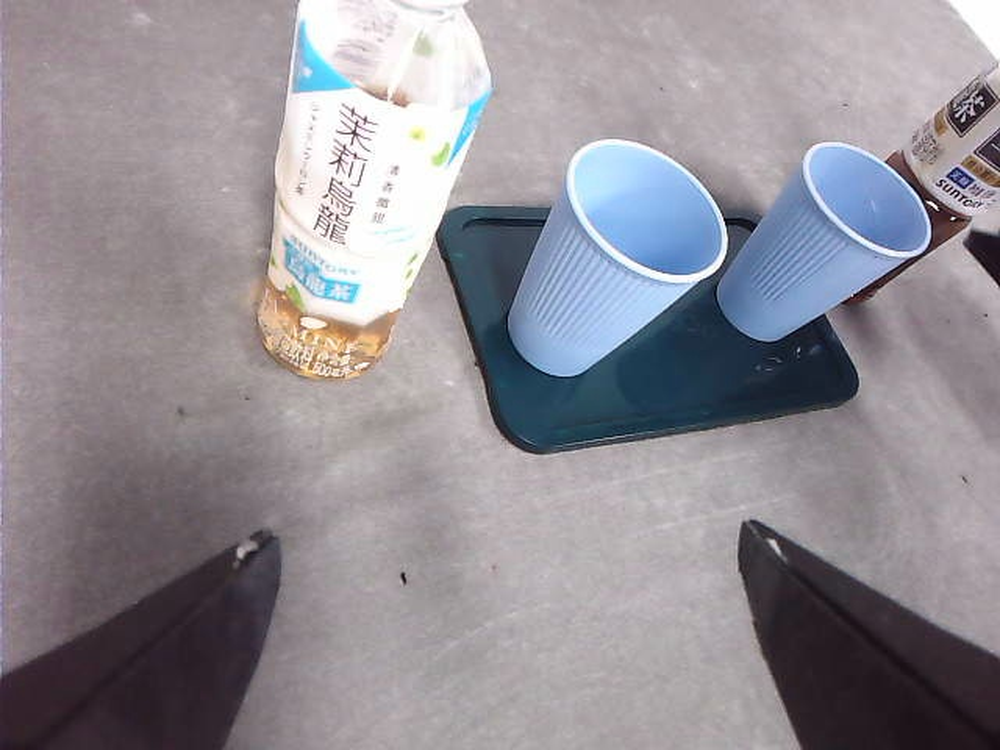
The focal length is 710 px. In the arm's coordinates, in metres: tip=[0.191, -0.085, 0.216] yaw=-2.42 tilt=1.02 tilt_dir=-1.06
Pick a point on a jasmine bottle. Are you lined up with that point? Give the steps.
Jasmine bottle: at (369, 174)
Going straight down, the gripper lands at: (353, 739)
Gap right in the image ≈ -0.034 m, ignoring height (the point only appears right of the landing spot because of the viewpoint)
Gap up in the image ≈ 0.140 m
Image right, in the arm's axes = (cos(yaw), sin(yaw)) = (cos(-2.42), sin(-2.42)) = (-0.751, -0.661)
Image up, in the arm's axes = (-sin(yaw), cos(yaw)) = (0.661, -0.751)
Move = gap right · image right + gap up · image up = -0.034 · (-0.751, -0.661) + 0.140 · (0.661, -0.751) = (0.118, -0.083) m
Target = tip + move = (0.191, -0.085) + (0.118, -0.083) = (0.309, -0.168) m
Length of the move = √(0.118² + (-0.083)²) = 0.144 m
Lined up (within 0.02 m)? 0.144 ≥ 0.02, so no
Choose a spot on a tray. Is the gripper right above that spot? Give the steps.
Tray: at (657, 375)
Going straight down, the gripper lands at: (353, 739)
Gap right in the image ≈ 0.154 m
Gap up in the image ≈ 0.199 m
Image right, in the arm's axes = (cos(yaw), sin(yaw)) = (cos(-2.42), sin(-2.42)) = (-0.751, -0.661)
Image up, in the arm's axes = (-sin(yaw), cos(yaw)) = (0.661, -0.751)
Move = gap right · image right + gap up · image up = 0.154 · (-0.751, -0.661) + 0.199 · (0.661, -0.751) = (0.016, -0.251) m
Target = tip + move = (0.191, -0.085) + (0.016, -0.251) = (0.207, -0.336) m
Length of the move = √(0.016² + (-0.251)²) = 0.252 m
Lined up (within 0.02 m)? 0.252 ≥ 0.02, so no
